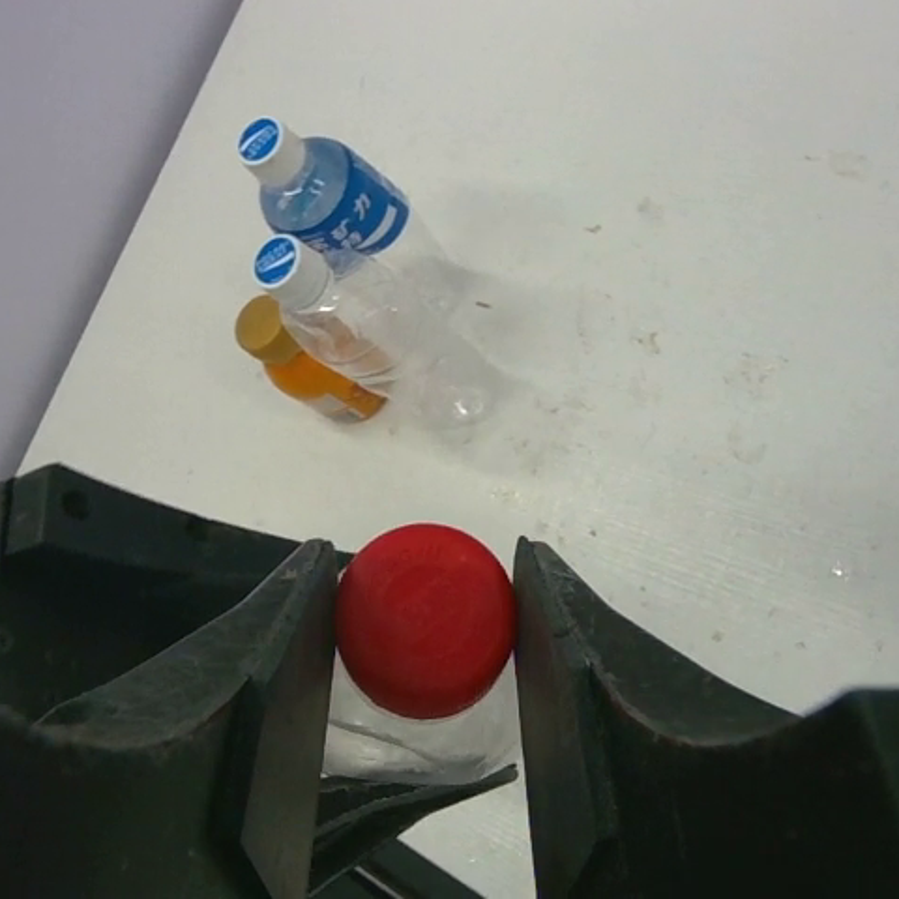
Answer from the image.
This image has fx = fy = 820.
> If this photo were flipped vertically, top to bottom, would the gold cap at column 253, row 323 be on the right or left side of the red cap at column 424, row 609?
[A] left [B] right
A
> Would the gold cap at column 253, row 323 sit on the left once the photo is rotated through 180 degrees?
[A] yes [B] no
B
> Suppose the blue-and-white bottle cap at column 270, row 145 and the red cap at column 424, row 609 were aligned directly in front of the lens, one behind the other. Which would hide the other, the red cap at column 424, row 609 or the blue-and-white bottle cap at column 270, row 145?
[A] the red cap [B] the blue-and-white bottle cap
A
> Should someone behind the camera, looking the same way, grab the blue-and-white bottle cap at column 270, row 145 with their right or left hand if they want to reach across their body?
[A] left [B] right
B
